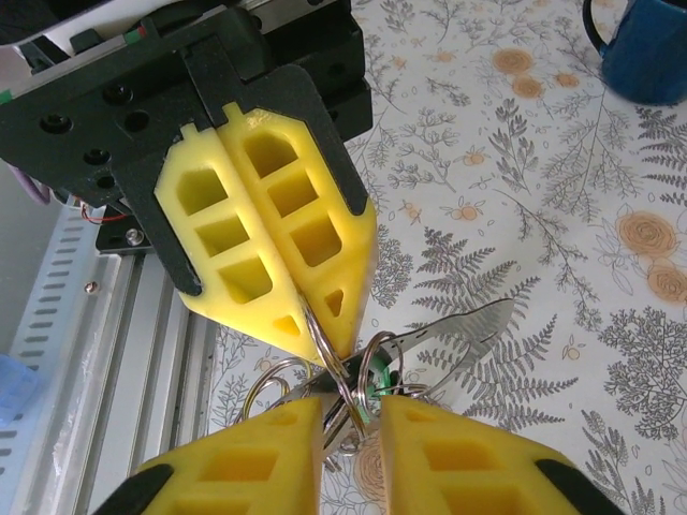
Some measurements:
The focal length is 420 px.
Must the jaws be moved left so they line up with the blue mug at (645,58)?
no

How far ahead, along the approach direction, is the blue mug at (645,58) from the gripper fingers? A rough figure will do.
31 centimeters.

